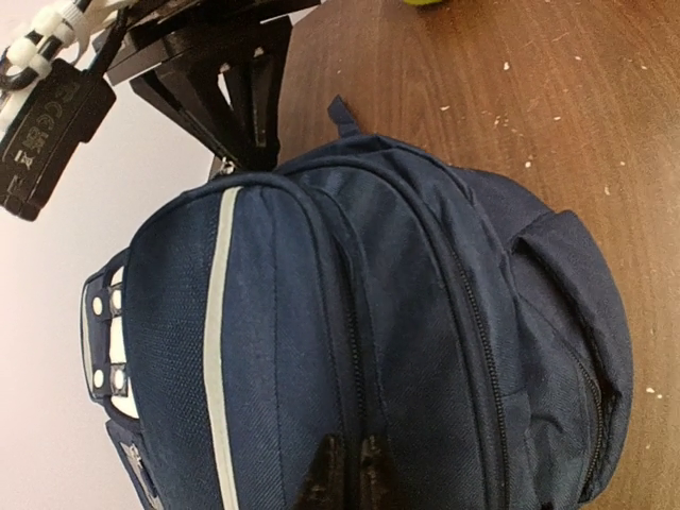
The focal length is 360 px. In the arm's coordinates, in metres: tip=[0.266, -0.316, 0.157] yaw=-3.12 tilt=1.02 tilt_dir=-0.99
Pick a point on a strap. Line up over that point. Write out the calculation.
Strap: at (343, 119)
Where the gripper would land: (504, 418)
Error right in the picture ≈ -0.125 m
Error up in the picture ≈ 0.307 m
Picture right, in the arm's axes = (cos(yaw), sin(yaw)) = (cos(-3.12), sin(-3.12)) = (-1.000, -0.022)
Picture up, in the arm's axes = (-sin(yaw), cos(yaw)) = (0.022, -1.000)
Move = error right × picture right + error up × picture up = -0.125 × (-1.000, -0.022) + 0.307 × (0.022, -1.000) = (0.132, -0.304) m
Target = tip + move = (0.266, -0.316) + (0.132, -0.304) = (0.398, -0.620) m
Distance to move = √(0.132² + (-0.304)²) = 0.331 m
Already lined up (within 0.02 m)? 0.331 ≥ 0.02, so no
